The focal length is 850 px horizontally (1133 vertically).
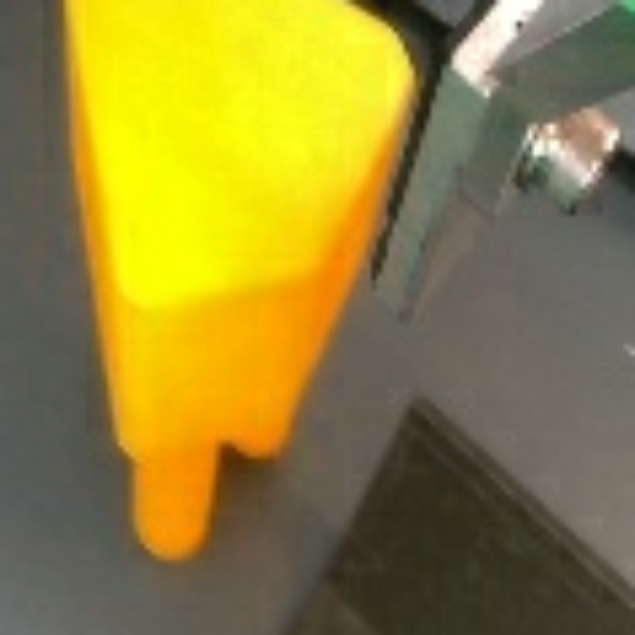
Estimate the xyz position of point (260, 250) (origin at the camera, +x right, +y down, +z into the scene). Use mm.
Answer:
(-9, -8, 132)

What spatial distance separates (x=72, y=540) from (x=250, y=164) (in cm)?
10.5

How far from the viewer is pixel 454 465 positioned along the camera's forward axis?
7.82 inches

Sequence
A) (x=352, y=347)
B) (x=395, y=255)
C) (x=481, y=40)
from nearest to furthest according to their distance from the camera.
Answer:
(x=481, y=40) → (x=395, y=255) → (x=352, y=347)

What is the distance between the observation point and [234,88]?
0.145m

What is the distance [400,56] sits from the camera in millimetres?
155

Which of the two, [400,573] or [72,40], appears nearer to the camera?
[72,40]

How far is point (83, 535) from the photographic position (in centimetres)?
20.9

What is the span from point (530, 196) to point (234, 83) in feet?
0.529

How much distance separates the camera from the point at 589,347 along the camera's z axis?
0.264 meters

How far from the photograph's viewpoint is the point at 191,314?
12.8 centimetres

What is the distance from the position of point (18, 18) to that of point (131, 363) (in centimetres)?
18.2

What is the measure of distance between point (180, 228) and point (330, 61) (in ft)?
0.131

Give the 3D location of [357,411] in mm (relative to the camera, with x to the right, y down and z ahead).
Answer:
(10, 19, 240)

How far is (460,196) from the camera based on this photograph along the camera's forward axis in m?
0.126

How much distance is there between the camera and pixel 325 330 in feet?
0.527

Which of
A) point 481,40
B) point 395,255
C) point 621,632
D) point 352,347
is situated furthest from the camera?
point 352,347

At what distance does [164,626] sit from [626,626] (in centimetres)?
10.0

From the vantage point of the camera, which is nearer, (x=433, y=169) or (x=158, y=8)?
(x=433, y=169)

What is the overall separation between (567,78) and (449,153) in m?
0.020

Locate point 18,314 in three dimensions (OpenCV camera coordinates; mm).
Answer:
(-85, 0, 231)

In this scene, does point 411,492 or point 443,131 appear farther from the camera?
point 411,492

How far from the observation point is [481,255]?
0.271 meters
